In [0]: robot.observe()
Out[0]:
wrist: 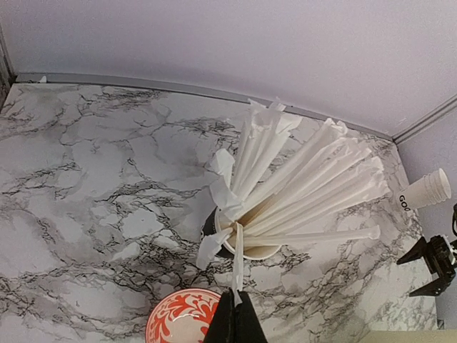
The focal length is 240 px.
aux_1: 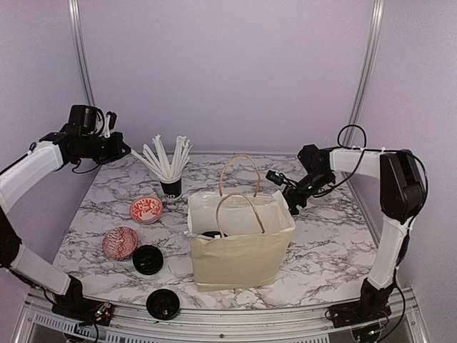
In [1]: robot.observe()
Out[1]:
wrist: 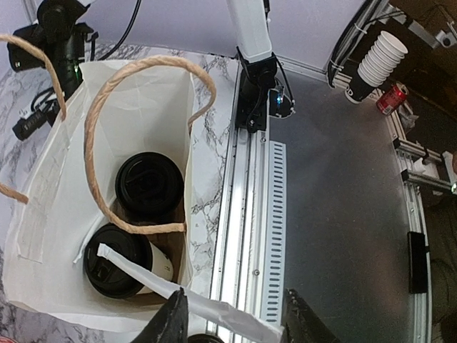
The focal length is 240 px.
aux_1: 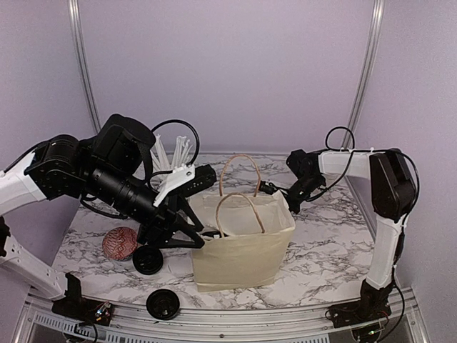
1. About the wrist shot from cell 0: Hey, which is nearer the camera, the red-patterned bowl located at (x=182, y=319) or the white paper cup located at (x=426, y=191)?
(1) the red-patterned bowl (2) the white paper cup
1
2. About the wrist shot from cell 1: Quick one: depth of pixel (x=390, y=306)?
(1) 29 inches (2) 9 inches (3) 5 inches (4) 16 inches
4
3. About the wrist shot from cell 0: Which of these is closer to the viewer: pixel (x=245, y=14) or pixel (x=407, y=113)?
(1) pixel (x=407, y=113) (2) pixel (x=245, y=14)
2
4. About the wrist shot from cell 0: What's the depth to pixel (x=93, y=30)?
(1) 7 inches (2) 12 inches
2
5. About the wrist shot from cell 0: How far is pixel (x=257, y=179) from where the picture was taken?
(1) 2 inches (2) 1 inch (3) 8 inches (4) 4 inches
3
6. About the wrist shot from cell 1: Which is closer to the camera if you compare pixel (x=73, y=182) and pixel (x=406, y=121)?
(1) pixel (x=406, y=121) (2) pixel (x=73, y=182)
2
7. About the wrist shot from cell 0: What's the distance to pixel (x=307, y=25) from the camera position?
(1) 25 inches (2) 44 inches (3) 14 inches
3
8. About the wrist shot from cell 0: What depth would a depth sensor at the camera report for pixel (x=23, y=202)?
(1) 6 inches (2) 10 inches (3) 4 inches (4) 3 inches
2
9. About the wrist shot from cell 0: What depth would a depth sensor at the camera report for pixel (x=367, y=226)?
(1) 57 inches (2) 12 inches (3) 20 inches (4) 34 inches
3
